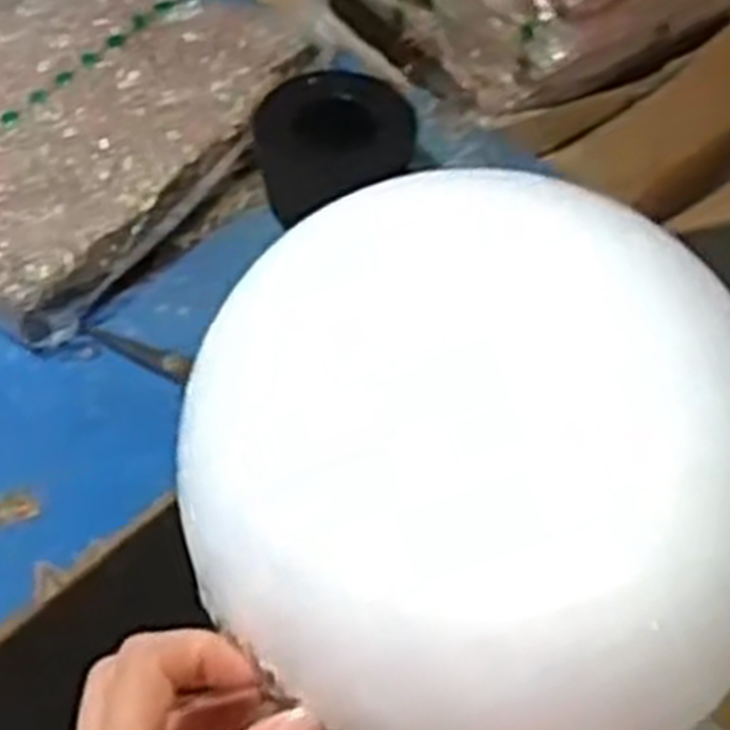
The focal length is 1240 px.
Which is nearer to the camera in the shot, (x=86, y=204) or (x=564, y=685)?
(x=564, y=685)

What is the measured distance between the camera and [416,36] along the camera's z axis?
1.13 metres

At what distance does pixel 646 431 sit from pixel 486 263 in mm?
62

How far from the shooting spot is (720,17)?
3.754ft

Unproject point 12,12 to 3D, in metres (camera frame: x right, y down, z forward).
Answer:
(-0.300, -0.300, 1.008)

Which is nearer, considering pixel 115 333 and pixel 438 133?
pixel 115 333

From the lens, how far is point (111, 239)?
2.799 ft

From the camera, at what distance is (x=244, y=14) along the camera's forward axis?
99.7 cm

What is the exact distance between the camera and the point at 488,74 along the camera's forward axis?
106.8 centimetres

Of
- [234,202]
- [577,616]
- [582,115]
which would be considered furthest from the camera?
[582,115]

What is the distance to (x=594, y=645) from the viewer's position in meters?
0.35

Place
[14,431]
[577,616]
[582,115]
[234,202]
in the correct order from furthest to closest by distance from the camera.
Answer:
[582,115]
[234,202]
[14,431]
[577,616]

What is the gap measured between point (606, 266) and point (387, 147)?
0.54 metres

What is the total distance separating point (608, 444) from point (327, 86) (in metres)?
0.60

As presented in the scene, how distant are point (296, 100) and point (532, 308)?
22.25 inches

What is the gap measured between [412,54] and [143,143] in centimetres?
37.8

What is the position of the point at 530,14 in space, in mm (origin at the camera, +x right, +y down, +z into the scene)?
(132, -279, 984)

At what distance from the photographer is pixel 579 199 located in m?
0.39

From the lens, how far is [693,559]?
355 mm

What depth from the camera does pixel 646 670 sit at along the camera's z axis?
351 mm

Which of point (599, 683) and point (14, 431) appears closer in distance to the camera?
point (599, 683)

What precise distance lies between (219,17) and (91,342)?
317 millimetres

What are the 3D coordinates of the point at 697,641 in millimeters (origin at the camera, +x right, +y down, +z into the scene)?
(86, 71, 352)
